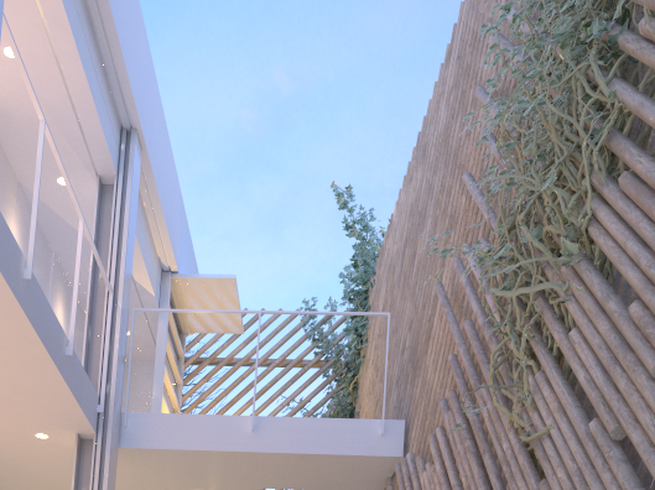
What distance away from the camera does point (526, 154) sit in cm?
285

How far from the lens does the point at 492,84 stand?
329 cm

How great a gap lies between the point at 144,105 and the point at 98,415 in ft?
4.68

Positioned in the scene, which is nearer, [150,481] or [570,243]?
[570,243]

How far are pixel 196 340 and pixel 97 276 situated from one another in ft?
6.95

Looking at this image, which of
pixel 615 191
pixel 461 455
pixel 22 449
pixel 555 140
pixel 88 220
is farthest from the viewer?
pixel 88 220

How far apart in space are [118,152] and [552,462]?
315 cm

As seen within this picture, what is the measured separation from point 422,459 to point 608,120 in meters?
1.84

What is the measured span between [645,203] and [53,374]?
2.39m

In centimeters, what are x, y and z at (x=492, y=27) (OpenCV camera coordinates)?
(33, -40, 255)

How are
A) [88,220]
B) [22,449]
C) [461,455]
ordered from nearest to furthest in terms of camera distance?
[461,455]
[22,449]
[88,220]

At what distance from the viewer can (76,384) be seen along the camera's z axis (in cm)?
411

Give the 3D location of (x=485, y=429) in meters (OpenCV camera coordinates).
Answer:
(0.50, 0.53, 3.28)

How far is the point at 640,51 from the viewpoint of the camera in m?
2.34

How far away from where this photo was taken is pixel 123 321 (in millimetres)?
4710

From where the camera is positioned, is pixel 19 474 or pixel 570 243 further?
pixel 19 474

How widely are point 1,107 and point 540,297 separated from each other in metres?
2.70

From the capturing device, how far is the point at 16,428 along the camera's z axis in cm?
439

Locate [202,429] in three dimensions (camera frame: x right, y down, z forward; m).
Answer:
(-0.53, 0.74, 4.60)

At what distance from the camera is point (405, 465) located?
427 cm

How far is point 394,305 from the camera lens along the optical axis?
5.51 m

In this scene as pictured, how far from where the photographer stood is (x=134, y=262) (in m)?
5.64
